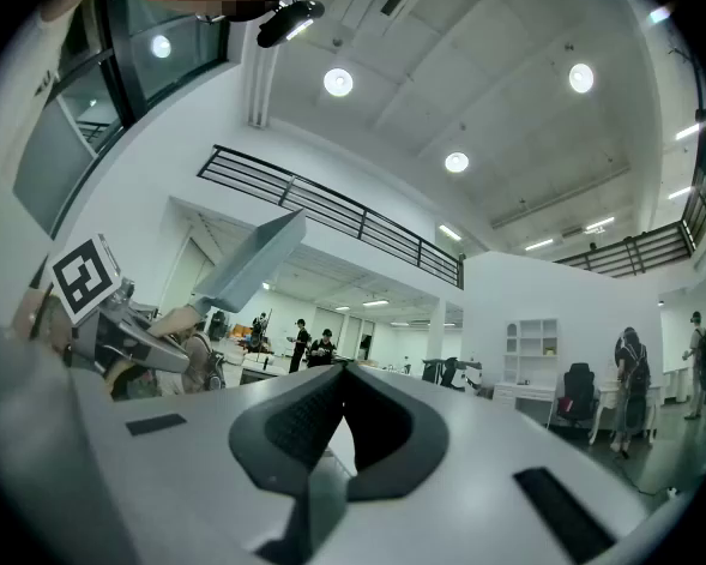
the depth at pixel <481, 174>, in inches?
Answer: About 176.0in
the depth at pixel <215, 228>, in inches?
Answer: About 123.5in
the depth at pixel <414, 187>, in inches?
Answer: About 173.6in
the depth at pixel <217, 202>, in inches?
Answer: About 88.2in
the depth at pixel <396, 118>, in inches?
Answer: About 144.5in
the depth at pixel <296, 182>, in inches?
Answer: About 121.8in
